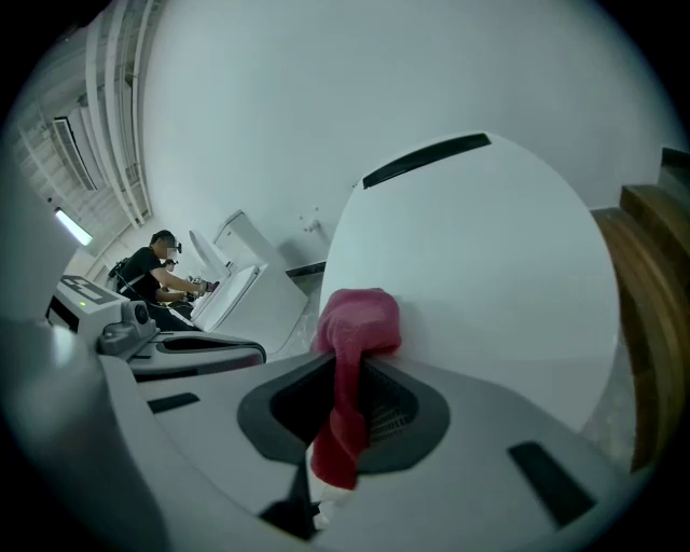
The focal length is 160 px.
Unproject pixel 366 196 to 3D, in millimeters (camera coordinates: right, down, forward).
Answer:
(40, -166, 339)

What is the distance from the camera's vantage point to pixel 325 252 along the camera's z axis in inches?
43.23

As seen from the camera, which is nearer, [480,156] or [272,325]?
[480,156]

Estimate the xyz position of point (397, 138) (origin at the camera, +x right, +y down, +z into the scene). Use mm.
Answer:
(179, -487, 483)

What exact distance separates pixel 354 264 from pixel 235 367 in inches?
7.17

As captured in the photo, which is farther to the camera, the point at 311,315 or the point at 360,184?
the point at 311,315

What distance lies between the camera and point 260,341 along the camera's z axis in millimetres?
774

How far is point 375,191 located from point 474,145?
0.226 m

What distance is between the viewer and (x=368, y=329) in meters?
0.098

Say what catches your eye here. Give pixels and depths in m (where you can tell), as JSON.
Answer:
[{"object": "cloth", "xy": [353, 336], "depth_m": 0.095}, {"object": "lid", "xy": [486, 259]}, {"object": "person", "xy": [157, 274]}]

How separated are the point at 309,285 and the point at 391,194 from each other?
1072 mm

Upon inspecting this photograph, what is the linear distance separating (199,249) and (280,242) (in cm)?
83.3

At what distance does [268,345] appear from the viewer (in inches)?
32.24

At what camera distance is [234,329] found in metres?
0.657

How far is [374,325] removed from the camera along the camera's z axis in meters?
0.100

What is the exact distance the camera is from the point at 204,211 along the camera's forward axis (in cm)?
127.8

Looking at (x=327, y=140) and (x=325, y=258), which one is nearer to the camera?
(x=327, y=140)

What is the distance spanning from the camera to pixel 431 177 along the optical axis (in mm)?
246
